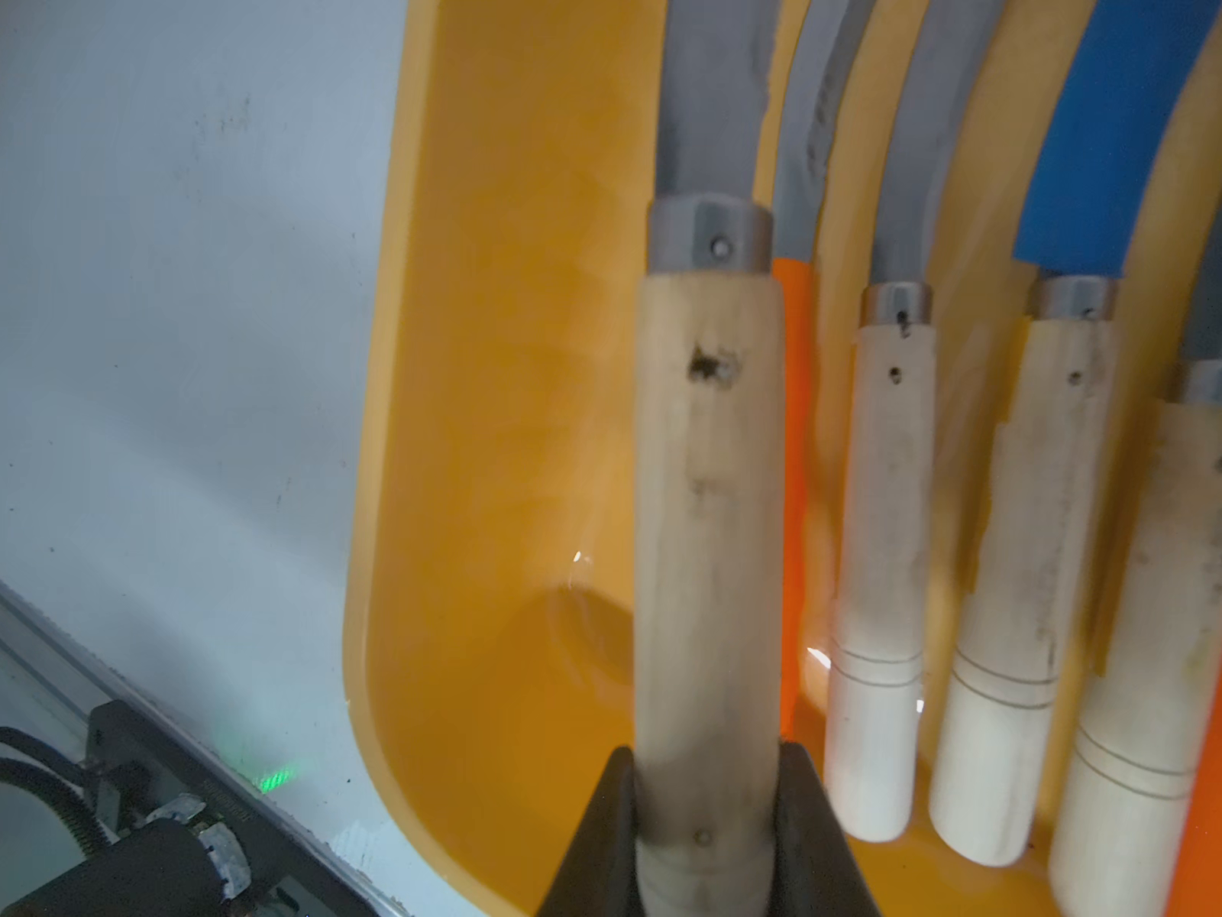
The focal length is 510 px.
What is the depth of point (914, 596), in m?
0.12
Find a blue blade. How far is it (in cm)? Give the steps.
Location: (1100, 119)
Edge pixels: (1056, 108), (1159, 146)
Apparent size = sqrt((1159 - 1056)^2 + (146 - 108)^2) = 110 px
Actual size ≈ 2.2 cm
Depth = focal length * actual size / apparent size = 510 * 2.2 / 110 = 10.2 cm
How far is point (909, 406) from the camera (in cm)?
11.9
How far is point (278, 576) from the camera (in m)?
0.22
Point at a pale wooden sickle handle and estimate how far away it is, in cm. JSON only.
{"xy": [703, 516], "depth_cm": 7.0}
